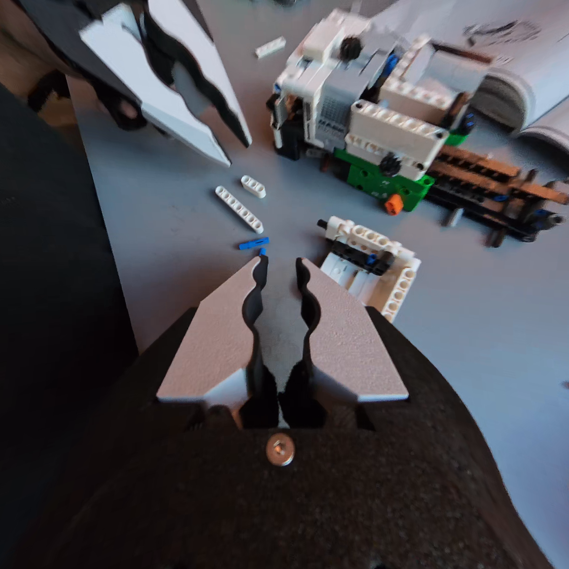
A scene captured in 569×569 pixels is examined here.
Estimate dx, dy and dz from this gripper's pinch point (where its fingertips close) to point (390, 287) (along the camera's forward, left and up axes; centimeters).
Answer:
(0.3, -7.0, -1.7)

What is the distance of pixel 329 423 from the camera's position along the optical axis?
0.188ft

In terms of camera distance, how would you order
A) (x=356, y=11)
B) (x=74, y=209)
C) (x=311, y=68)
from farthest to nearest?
(x=356, y=11) > (x=74, y=209) > (x=311, y=68)

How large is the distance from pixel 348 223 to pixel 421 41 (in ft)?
0.40

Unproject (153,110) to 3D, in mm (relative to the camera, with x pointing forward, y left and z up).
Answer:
(157, 86, 115)

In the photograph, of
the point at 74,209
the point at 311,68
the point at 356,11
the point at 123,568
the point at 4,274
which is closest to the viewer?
the point at 123,568

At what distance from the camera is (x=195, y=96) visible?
19.7 cm

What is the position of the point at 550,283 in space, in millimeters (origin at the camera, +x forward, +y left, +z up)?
(162, -181, 1)

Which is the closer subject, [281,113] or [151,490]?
[151,490]

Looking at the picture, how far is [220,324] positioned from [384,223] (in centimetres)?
15.6

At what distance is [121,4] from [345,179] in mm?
185

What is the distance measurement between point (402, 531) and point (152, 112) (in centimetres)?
22.2

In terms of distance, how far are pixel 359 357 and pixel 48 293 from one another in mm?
185

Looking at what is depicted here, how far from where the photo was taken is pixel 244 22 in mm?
269

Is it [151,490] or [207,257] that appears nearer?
[151,490]

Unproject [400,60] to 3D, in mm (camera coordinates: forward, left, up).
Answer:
(153, -74, 144)

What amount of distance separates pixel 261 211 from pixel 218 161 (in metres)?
0.05

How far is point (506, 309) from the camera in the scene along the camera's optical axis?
16.1 cm

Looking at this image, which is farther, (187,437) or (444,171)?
(444,171)

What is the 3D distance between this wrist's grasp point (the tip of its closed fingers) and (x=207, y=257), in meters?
0.07

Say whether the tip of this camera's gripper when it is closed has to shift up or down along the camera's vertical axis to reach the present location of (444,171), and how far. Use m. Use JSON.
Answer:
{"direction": "up", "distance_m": 0.066}

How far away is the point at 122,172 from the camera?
22.8cm

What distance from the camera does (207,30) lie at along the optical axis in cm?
16.6

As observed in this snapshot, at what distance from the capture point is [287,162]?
212 millimetres

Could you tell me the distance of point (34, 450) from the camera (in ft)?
0.40

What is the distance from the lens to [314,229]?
19.2cm

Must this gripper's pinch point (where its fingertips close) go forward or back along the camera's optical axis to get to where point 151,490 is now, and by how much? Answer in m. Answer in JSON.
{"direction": "back", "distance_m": 0.108}
